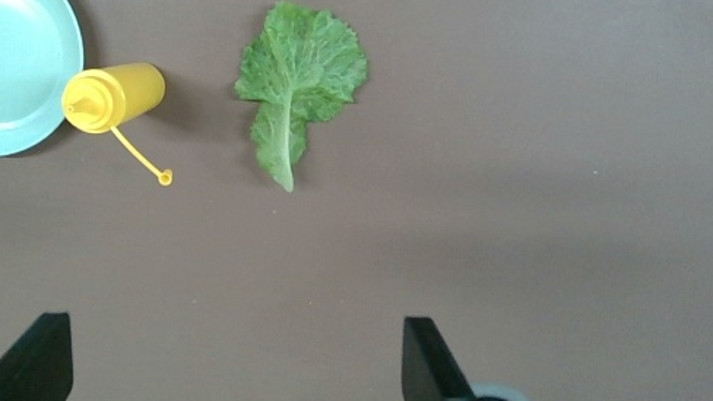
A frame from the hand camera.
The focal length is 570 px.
left/right distance from the fingertips to the lettuce
(in centimeters) A rough figure will do. Digits only. Positive means right.

3

From the fingertips, how far forward (along the gripper axis) is the lettuce, in centimeters? A rough figure will do. Digits only.

37

Homework: in the wrist camera image, how far above or below the gripper axis is the lettuce, in centimeters? A rough figure will do. Digits only. Use signs: + is down.

-6

